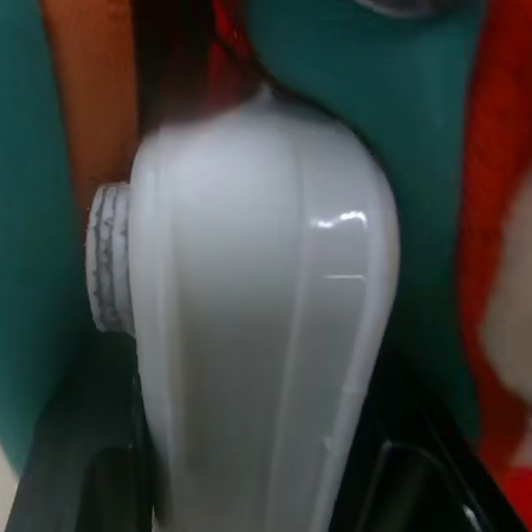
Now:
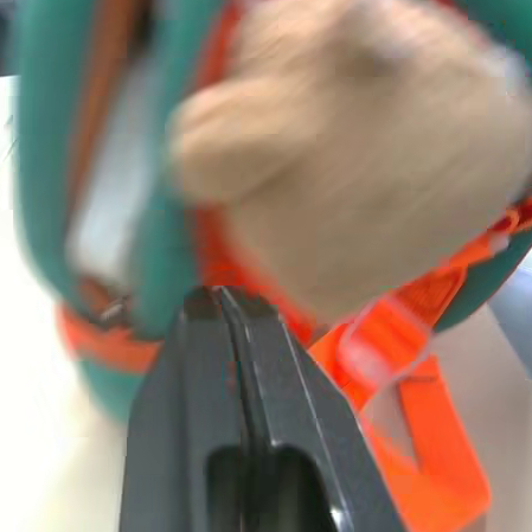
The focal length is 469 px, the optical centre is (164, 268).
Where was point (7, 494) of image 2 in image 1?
out of view
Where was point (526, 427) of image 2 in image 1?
out of view
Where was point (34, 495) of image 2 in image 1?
out of view
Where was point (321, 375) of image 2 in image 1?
on the gripper
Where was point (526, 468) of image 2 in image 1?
out of view
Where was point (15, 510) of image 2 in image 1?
out of view
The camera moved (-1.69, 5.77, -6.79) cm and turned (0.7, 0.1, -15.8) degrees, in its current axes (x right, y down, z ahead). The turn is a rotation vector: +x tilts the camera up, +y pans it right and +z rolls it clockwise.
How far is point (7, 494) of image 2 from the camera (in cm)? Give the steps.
Same point in image 1: out of view, so can't triangulate
Depth ≈ 23.8 cm
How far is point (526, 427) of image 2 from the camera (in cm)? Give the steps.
Same point in image 1: out of view, so can't triangulate
Depth ≈ 25.0 cm
